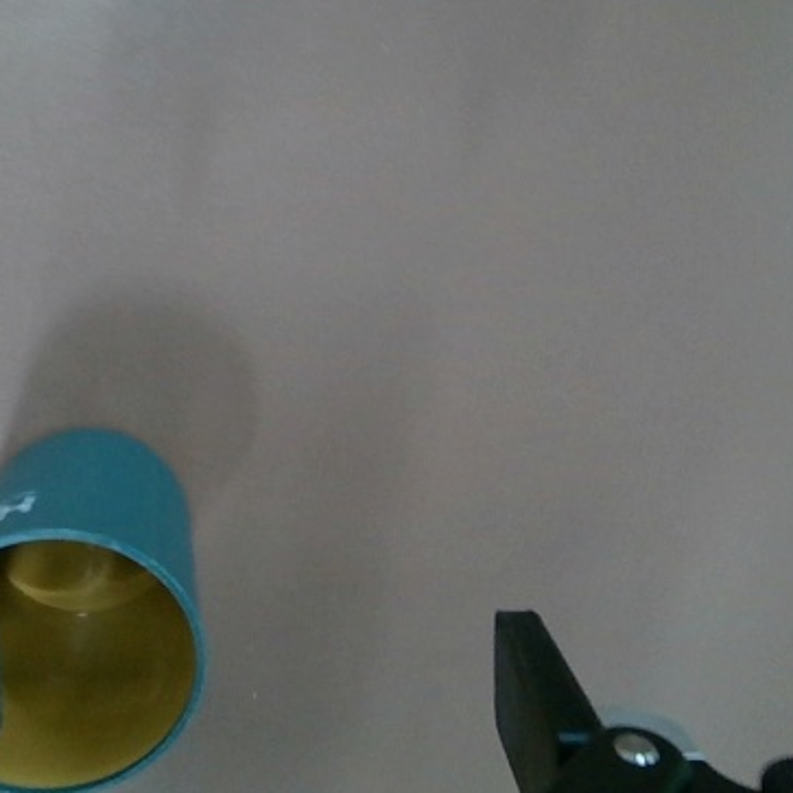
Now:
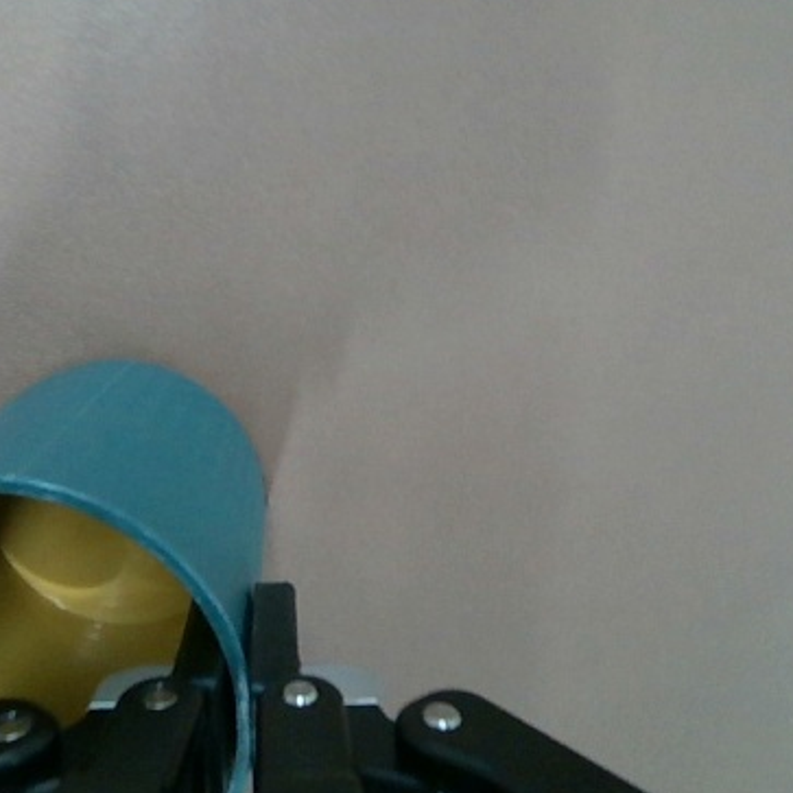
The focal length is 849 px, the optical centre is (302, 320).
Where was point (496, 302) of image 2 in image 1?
[394, 444]
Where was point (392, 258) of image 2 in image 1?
[325, 411]
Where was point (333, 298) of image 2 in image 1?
[283, 434]
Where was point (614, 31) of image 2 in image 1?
[489, 272]
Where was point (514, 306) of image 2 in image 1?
[405, 448]
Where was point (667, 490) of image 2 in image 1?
[499, 576]
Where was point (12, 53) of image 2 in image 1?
[79, 256]
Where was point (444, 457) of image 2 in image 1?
[349, 546]
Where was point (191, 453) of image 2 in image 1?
[189, 553]
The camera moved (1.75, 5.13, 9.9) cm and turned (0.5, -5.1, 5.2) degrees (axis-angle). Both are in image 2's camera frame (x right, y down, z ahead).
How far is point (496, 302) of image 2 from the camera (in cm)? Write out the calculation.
Match in image 1: (394, 444)
Lens distortion: small
Without the rotation = (394, 444) rotated by (-0.5, 5.1, -5.2) degrees = (483, 441)
Disparity in y = 441 − 302 = 139 px
Pixels from centre = 441 − 320 = 121 px
Depth = (focal length × move down − pixels from centre × move ahead) ÷ disparity = (849 × 5.13 − 121 × 9.9) ÷ 139 = (4355.37 − 1197.9) ÷ 139 = 3157.47 ÷ 139 = 22.7 cm
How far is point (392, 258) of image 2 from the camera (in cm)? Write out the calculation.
Match in image 1: (325, 411)
Lens distortion: small
Without the rotation = (325, 411) rotated by (-0.5, 5.1, -5.2) degrees = (410, 413)
Disparity in y = 413 − 258 = 155 px
Pixels from centre = 413 − 320 = 93 px
Depth = (focal length × move down − pixels from centre × move ahead) ÷ disparity = (849 × 5.13 − 93 × 9.9) ÷ 155 = (4355.37 − 920.7) ÷ 155 = 3434.67 ÷ 155 = 22.2 cm
